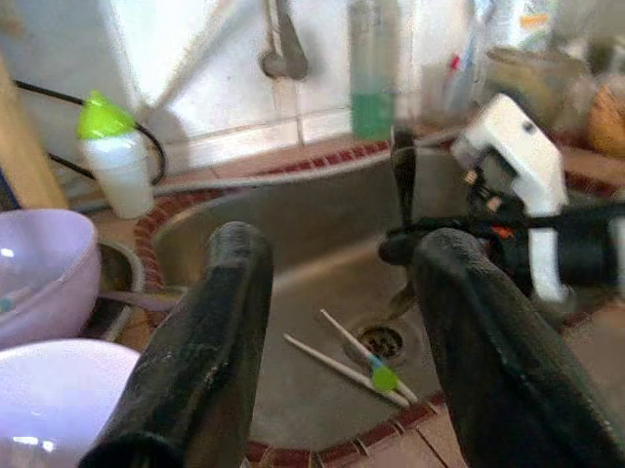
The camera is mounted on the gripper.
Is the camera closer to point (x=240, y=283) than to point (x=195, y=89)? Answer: yes
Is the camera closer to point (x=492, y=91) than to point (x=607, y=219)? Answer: no
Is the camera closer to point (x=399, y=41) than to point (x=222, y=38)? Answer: no
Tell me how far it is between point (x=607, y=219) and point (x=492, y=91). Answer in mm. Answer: about 369 mm
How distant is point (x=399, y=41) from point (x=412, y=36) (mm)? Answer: about 23 mm
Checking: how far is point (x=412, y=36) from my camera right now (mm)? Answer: about 567 mm
